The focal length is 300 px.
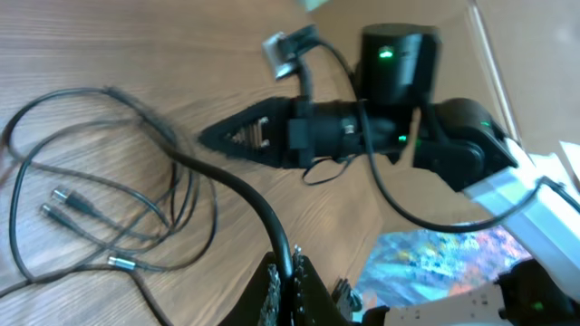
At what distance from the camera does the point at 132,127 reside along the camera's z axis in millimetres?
386

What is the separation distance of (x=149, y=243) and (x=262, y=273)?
34.5 centimetres

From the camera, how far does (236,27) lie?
2.045ft

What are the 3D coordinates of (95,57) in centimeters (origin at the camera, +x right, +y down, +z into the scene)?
(-24.7, -13.4, 36.8)

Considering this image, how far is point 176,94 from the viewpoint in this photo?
0.456 metres

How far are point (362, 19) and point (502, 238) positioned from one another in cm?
80.9

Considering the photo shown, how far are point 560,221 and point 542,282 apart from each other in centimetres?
11.1

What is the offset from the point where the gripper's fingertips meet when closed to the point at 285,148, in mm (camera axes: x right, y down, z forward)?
(-5, -48, 175)

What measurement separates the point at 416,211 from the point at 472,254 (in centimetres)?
22.9

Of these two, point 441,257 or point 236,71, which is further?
point 441,257

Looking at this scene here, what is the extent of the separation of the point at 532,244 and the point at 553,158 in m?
0.659

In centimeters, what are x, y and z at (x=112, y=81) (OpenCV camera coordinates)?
(-23.1, -10.7, 38.0)

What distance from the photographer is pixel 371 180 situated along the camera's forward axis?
3.473ft

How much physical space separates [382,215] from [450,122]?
2.800ft

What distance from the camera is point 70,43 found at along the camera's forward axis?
348 millimetres

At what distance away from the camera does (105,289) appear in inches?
12.45

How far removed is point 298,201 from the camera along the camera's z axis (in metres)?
0.656

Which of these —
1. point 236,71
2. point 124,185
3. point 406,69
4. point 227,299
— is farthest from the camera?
point 236,71

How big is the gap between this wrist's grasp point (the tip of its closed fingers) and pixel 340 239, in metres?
0.701

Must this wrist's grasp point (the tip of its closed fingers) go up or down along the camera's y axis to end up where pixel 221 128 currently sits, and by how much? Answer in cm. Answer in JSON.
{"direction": "up", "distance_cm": 6.7}

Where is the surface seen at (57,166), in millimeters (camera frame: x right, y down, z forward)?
(-247, 3, 308)

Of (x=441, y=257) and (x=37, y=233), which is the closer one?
(x=37, y=233)

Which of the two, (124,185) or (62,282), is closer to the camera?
(62,282)

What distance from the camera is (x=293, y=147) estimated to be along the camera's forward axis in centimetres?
26.0

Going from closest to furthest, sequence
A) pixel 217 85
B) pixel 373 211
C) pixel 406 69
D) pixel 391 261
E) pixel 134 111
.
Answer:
pixel 406 69
pixel 134 111
pixel 217 85
pixel 373 211
pixel 391 261

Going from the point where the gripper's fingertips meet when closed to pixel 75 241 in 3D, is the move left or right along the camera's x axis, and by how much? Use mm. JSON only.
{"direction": "left", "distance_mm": 225}

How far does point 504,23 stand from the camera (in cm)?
74.0
